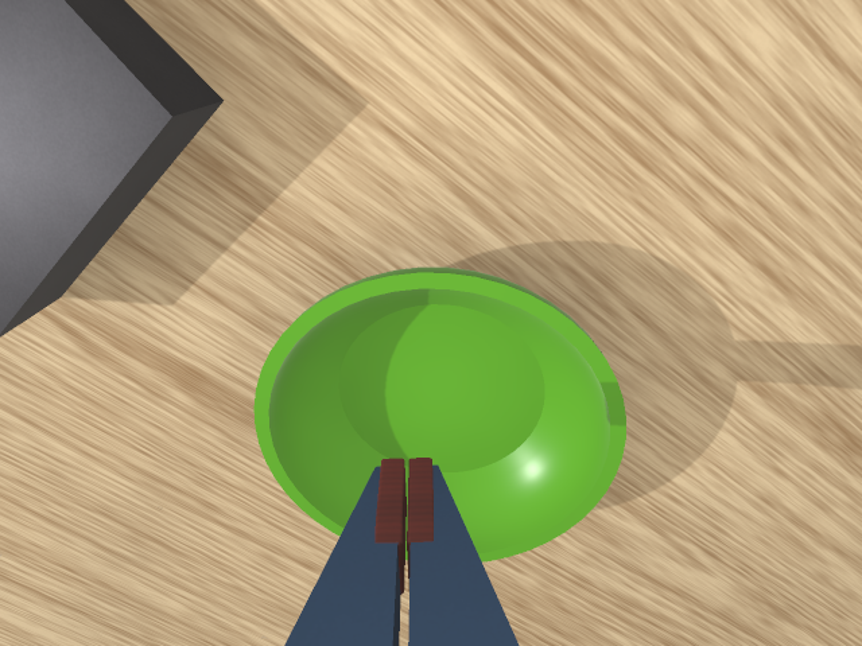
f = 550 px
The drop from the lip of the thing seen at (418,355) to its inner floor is 22mm.
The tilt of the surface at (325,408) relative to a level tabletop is 40°.
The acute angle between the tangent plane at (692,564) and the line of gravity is 90°.
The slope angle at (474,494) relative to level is 42°.
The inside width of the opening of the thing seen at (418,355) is 98mm.
